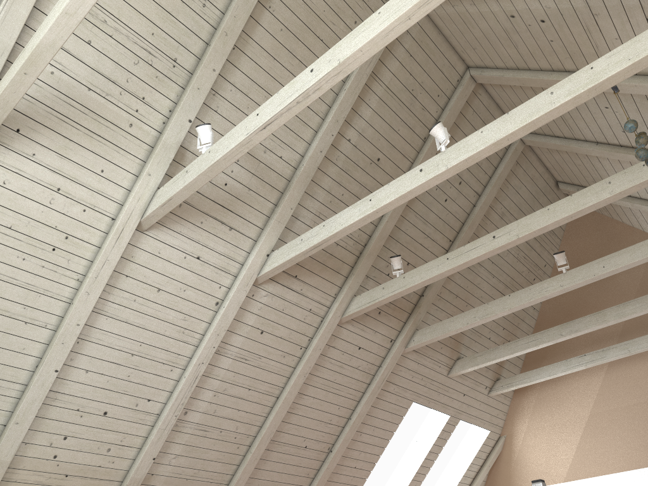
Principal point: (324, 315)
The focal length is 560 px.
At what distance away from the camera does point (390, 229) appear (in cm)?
290

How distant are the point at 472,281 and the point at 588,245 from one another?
99 centimetres

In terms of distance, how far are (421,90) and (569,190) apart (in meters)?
1.42

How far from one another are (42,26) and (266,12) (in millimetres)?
923

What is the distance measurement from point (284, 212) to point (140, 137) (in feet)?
2.27

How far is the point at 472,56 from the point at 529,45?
37 cm

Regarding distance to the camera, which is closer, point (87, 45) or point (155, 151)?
point (87, 45)

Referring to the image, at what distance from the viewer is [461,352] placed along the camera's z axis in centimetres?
379

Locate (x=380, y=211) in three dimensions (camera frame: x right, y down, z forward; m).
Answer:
(0.22, -0.40, 2.17)

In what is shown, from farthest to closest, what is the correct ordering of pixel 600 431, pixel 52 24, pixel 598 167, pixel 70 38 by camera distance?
1. pixel 600 431
2. pixel 598 167
3. pixel 70 38
4. pixel 52 24

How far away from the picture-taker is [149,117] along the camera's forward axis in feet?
6.69

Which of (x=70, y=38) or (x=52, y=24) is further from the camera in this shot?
(x=70, y=38)

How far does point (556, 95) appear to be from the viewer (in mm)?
1773

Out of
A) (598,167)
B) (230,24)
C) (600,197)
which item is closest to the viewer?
(230,24)

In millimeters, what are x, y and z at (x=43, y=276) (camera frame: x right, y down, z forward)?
(-1032, -144, 2047)

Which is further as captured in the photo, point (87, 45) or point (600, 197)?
point (600, 197)

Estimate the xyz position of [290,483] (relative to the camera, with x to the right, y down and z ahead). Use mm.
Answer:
(-198, 1002, 3311)

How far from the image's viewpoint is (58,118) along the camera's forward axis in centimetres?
187

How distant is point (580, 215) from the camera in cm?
228

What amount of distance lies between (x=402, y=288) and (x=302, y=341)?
593mm

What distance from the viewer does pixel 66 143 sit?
192cm

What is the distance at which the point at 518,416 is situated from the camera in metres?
4.47

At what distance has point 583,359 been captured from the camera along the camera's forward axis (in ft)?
12.5
